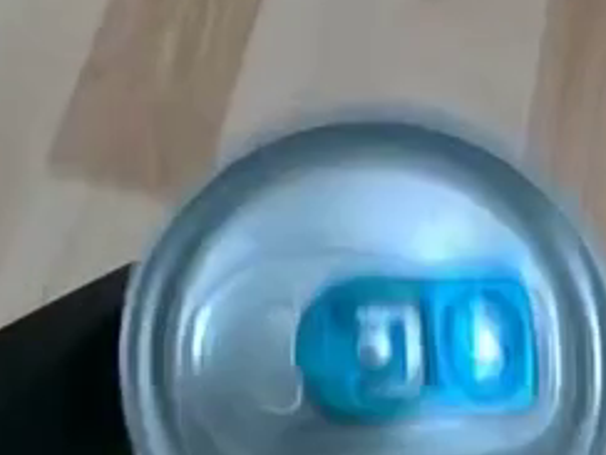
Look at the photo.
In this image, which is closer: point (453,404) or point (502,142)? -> Point (453,404).
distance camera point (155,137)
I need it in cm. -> ~23.8 cm.
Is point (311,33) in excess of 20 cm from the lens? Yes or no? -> Yes.
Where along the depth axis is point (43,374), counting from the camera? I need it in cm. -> ~7.6 cm.
